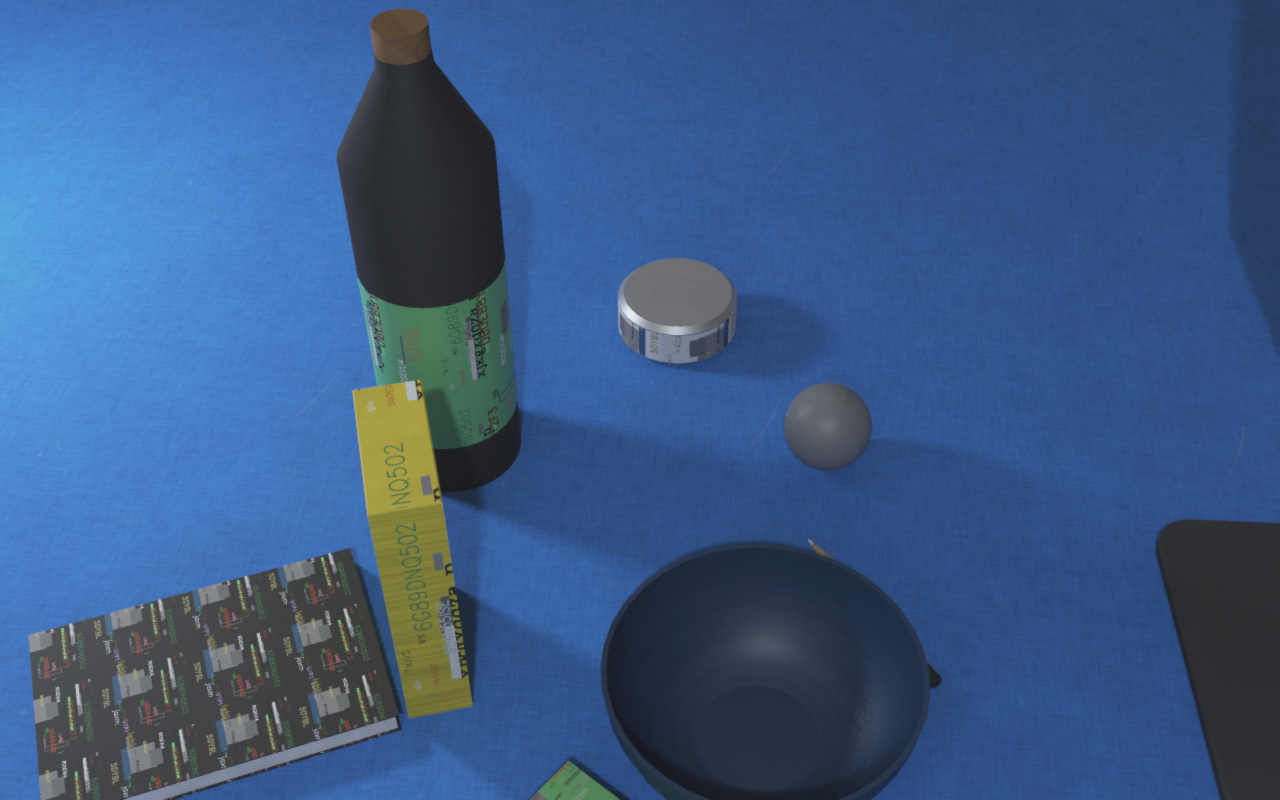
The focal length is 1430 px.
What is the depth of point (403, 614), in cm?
73.5
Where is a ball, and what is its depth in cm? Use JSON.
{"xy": [828, 426], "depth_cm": 89.6}
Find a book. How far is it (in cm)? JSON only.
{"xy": [209, 685], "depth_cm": 79.7}
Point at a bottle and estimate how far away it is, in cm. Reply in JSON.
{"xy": [432, 251], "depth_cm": 78.8}
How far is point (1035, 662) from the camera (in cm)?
82.4
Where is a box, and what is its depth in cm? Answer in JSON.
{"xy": [412, 546], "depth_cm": 70.1}
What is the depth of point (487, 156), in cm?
78.3
